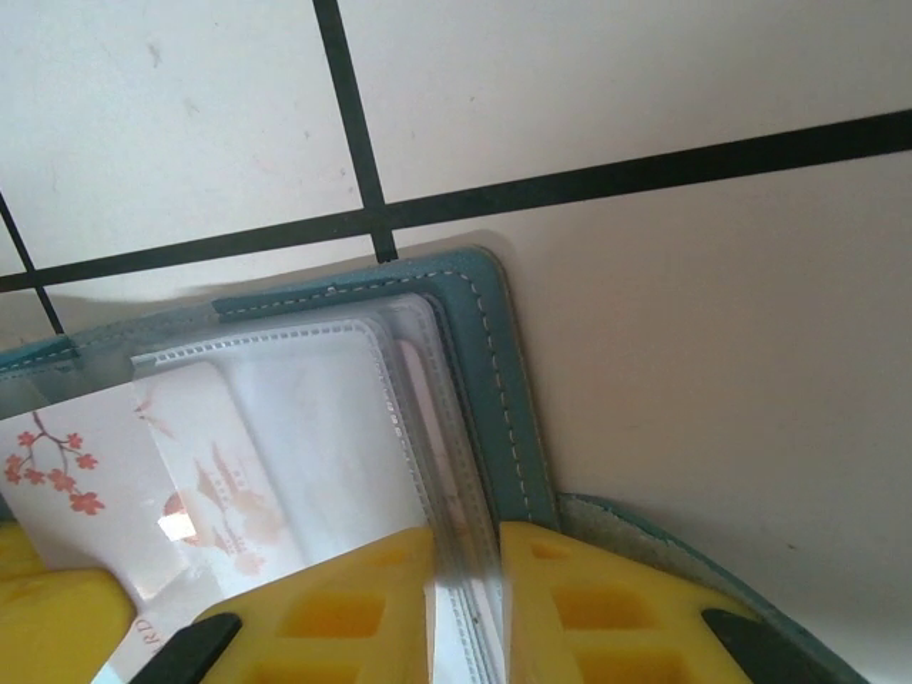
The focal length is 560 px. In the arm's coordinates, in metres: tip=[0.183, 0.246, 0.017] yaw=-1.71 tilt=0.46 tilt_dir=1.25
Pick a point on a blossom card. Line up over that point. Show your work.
Blossom card: pixel (71, 462)
Where the gripper would land: (468, 555)
Error right in the image ≈ -0.075 m
Error up in the image ≈ 0.009 m
Image right, in the arm's axes = (cos(yaw), sin(yaw)) = (cos(-1.71), sin(-1.71)) = (-0.139, -0.990)
Image up, in the arm's axes = (-sin(yaw), cos(yaw)) = (0.990, -0.139)
Move = error right * image right + error up * image up = -0.075 * (-0.139, -0.990) + 0.009 * (0.990, -0.139) = (0.019, 0.073) m
New position = tip + move = (0.183, 0.246) + (0.019, 0.073) = (0.202, 0.319) m
Length of the move = sqrt(0.019^2 + 0.073^2) = 0.075 m
Lined up before moving (within 0.02 m)? 0.075 >= 0.02, so no
